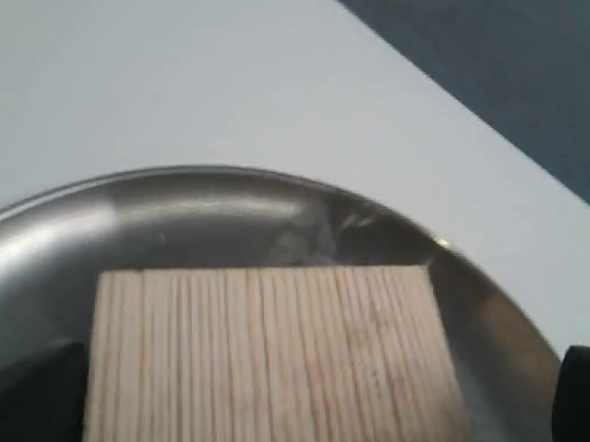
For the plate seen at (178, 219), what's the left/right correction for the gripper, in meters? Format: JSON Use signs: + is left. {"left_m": 0.056}
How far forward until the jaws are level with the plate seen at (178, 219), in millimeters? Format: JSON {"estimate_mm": 120}
